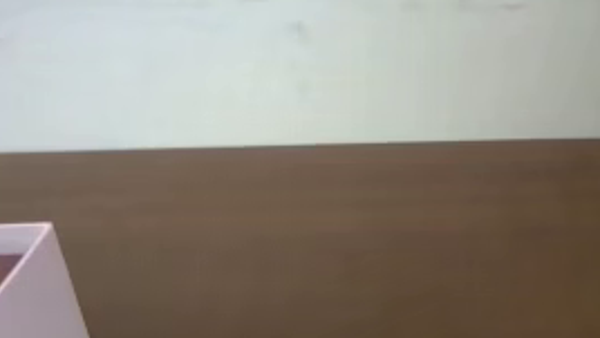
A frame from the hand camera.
the spot at pixel <247, 104> depth (cm):
64
more distant of the spot at pixel <77, 287> / the spot at pixel <397, 19>:
spot at pixel <397, 19>
the spot at pixel <155, 236> camera distance (cm):
52
the spot at pixel <554, 171> depth (from camera) (cm):
55
depth to the spot at pixel <585, 153> (cm):
58
